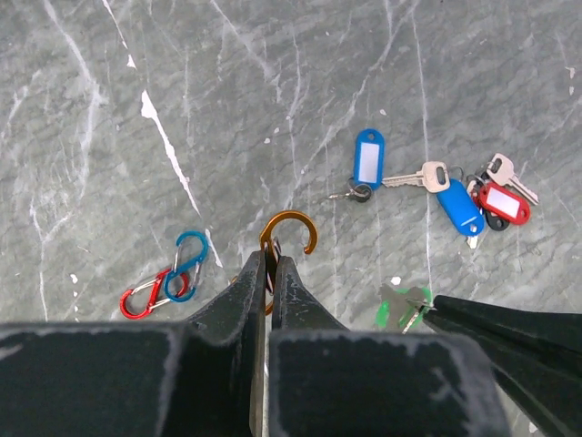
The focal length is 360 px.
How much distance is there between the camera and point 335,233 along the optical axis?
0.891 feet

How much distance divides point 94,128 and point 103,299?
0.126 metres

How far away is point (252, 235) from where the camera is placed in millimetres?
267

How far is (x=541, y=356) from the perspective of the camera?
0.102m

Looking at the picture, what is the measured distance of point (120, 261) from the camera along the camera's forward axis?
259mm

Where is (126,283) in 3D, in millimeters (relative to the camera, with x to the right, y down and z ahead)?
(-119, 46, 259)

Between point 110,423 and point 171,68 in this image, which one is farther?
point 171,68

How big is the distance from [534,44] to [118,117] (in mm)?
336

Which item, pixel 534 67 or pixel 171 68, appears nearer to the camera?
pixel 171 68

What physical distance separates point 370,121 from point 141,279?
210mm

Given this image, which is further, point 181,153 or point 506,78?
point 506,78

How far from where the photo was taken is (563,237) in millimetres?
285

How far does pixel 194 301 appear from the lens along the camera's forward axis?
26.2 cm

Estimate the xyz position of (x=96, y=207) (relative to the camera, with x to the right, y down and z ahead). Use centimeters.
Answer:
(-14.2, -1.0, 25.9)

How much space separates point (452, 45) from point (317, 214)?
17.5 centimetres

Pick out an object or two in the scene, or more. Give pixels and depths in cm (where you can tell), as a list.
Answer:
- orange carabiner-shaped keyring (289,237)
- green key tag (393,309): 27.2 cm
- blue clip (169,282): 26.0 cm
- blue tag (368,158): 27.2 cm
- red tag (503,202): 27.5 cm

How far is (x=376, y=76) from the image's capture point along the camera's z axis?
0.278 m

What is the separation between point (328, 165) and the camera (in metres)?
0.273
